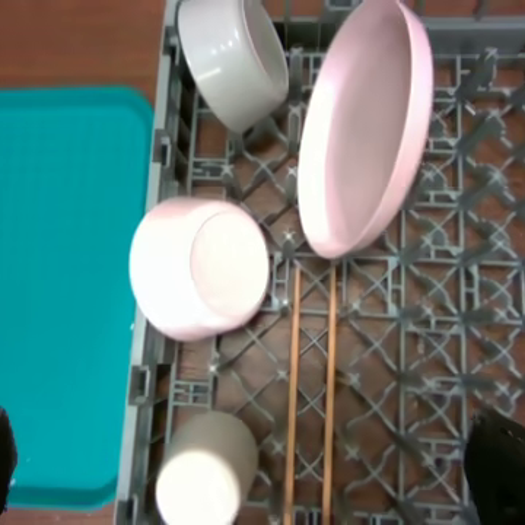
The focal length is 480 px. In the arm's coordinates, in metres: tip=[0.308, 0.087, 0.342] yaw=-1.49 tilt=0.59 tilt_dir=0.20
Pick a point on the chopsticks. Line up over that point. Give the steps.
Chopsticks: pixel (330, 394)
Going straight down, the gripper lands at: (269, 358)
Error right in the image ≈ 0.054 m
Error up in the image ≈ -0.030 m
Image right, in the arm's axes = (cos(yaw), sin(yaw)) = (cos(-1.49), sin(-1.49)) = (0.081, -0.997)
Image up, in the arm's axes = (-sin(yaw), cos(yaw)) = (0.997, 0.081)
Move = error right · image right + error up · image up = 0.054 · (0.081, -0.997) + (-0.030) · (0.997, 0.081) = (-0.026, -0.056) m
New position = tip + move = (0.308, 0.087) + (-0.026, -0.056) = (0.282, 0.031) m
Distance to move = √((-0.026)² + (-0.056)²) = 0.062 m
Lined up already (within 0.02 m)? 0.062 ≥ 0.02, so no
